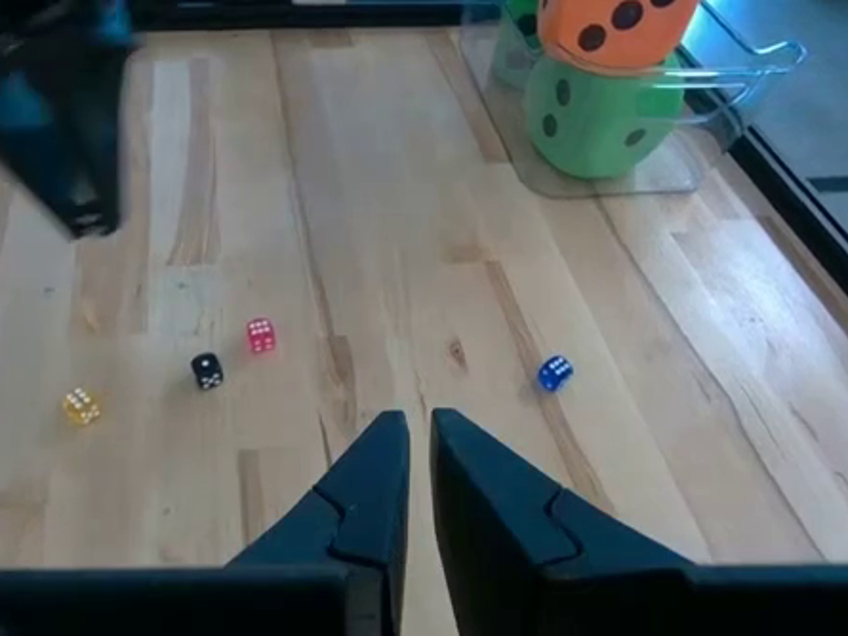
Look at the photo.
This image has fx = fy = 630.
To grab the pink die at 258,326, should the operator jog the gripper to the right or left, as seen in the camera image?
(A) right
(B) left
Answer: B
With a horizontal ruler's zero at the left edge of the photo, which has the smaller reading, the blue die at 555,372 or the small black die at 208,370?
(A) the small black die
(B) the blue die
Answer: A
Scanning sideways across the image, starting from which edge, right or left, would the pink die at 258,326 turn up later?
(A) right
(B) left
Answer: A
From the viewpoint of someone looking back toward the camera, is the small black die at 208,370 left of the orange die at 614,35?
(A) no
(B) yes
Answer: A
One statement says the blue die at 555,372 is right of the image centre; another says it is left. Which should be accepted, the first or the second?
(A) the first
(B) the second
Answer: A
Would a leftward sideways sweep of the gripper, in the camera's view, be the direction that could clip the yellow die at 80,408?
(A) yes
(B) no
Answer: A
